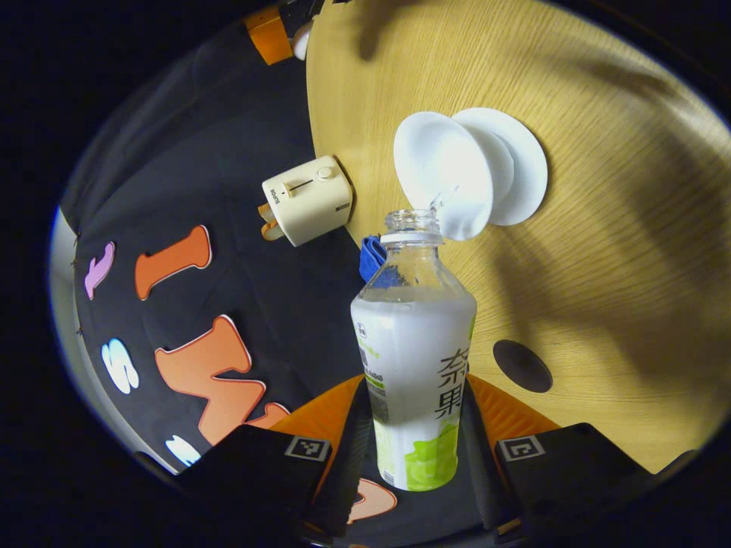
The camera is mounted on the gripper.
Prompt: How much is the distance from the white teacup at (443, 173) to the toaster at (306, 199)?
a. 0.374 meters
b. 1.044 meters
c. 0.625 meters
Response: a

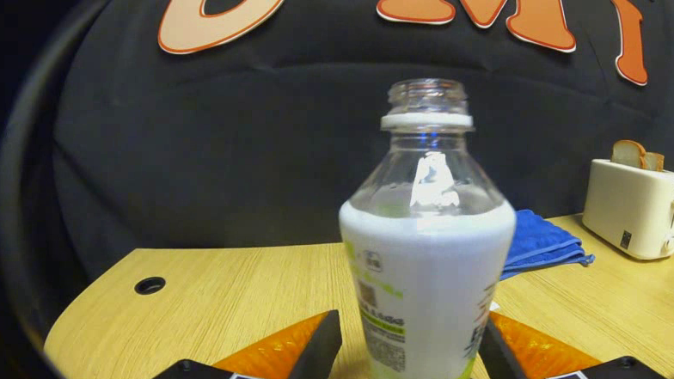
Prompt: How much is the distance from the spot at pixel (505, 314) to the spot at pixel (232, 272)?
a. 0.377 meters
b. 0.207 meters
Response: a

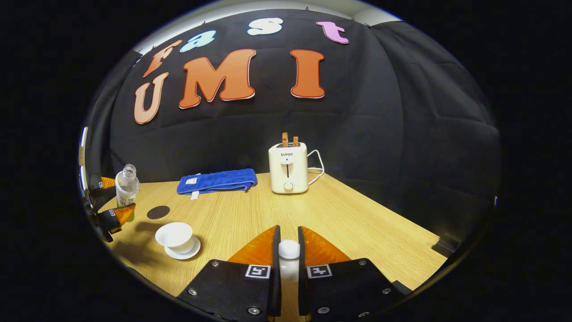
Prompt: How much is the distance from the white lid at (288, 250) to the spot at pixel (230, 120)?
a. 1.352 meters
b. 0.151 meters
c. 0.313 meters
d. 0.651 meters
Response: d

